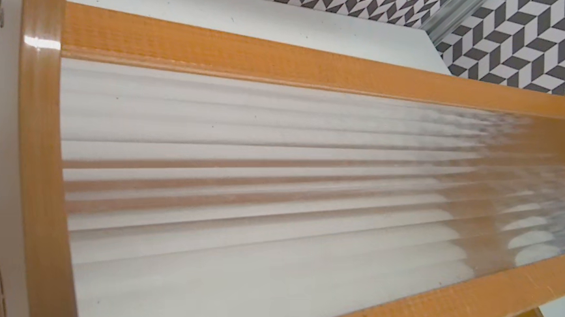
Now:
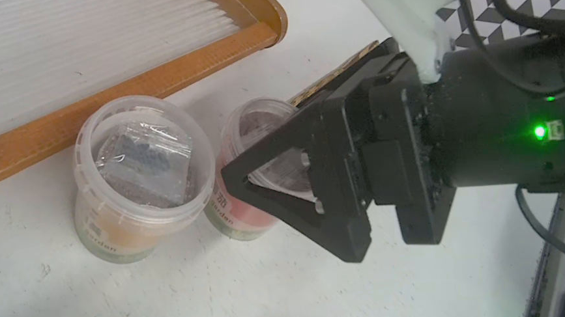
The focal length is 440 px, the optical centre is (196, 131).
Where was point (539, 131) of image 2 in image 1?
out of view
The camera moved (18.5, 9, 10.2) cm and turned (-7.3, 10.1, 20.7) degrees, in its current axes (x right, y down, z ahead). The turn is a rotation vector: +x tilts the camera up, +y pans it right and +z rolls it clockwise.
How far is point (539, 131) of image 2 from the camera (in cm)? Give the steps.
Match in image 1: out of view, so can't triangulate
Estimated depth ≈ 16.1 cm
